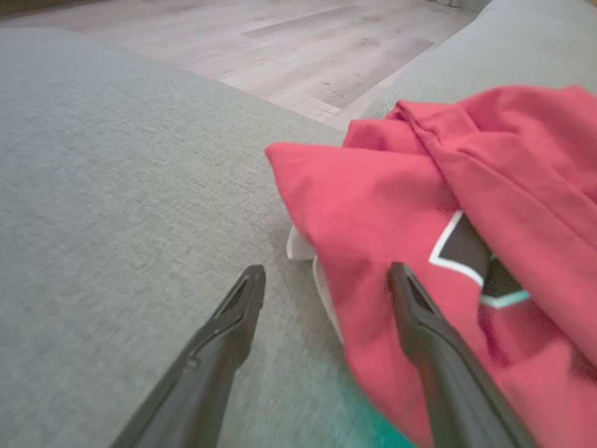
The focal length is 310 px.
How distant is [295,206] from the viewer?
11.4 cm

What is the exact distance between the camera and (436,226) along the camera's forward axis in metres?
0.111

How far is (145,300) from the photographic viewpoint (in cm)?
12.6

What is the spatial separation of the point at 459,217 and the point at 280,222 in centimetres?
8.9

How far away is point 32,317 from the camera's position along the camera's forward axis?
11.8cm

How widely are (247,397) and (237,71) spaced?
130.0 cm

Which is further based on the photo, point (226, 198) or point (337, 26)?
point (337, 26)

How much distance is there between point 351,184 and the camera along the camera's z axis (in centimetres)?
11.5

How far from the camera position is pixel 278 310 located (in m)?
0.128

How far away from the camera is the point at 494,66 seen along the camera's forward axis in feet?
1.489

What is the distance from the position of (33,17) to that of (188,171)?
6.210ft

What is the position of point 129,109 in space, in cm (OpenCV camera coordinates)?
(-12.3, -8.4, 24.0)

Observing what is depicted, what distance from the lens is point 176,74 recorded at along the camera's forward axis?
0.314 metres

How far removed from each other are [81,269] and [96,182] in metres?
0.061

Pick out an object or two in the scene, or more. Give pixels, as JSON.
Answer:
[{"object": "garment", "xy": [484, 168]}]

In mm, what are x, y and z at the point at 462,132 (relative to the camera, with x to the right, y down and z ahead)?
(71, -39, 130)

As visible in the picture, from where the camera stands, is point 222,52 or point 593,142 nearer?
point 593,142

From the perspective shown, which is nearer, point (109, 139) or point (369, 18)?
point (109, 139)
